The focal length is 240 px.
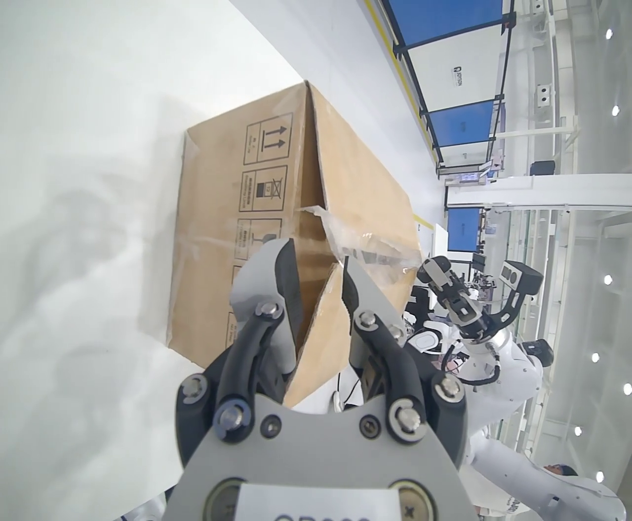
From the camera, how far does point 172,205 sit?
0.243 m

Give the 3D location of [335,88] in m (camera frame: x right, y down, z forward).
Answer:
(0.078, -1.141, 1.526)

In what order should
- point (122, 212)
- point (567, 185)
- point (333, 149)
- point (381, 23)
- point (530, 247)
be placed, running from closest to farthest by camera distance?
point (333, 149)
point (122, 212)
point (381, 23)
point (567, 185)
point (530, 247)

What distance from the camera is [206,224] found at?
21.3 centimetres

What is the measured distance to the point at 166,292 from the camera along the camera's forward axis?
0.810 feet

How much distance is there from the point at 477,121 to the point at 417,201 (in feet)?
5.047

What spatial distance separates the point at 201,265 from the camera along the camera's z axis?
8.48 inches

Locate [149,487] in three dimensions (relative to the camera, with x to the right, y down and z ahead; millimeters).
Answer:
(-198, 258, 243)

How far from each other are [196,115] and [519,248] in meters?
9.896

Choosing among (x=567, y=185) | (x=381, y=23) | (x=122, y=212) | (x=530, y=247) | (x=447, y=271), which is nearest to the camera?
(x=122, y=212)

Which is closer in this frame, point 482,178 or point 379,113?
point 379,113

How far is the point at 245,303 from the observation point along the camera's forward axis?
90mm

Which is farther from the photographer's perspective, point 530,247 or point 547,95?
point 530,247

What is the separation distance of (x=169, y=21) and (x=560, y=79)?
30.580 ft

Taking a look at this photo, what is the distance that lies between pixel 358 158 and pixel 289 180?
8.4 cm

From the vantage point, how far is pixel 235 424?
0.060 metres

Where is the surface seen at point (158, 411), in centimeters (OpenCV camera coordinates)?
(-18.2, 16.7, 24.9)

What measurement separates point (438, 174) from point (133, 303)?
6.389 meters

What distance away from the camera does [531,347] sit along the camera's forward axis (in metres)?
1.641

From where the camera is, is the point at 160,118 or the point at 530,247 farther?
the point at 530,247

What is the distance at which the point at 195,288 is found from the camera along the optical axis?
221 mm

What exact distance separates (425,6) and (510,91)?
5.861 metres

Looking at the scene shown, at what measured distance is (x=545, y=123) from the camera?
5.673m
